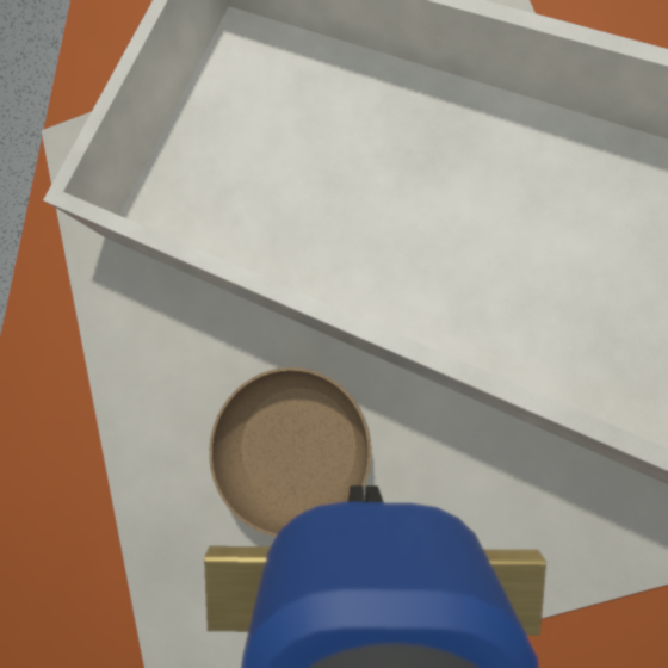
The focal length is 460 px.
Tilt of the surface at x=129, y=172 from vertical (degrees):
0
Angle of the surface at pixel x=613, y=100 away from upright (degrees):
0
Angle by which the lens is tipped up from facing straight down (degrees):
12
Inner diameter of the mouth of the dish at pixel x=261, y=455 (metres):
0.083
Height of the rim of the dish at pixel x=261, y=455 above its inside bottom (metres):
0.024
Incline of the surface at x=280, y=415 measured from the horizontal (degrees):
0
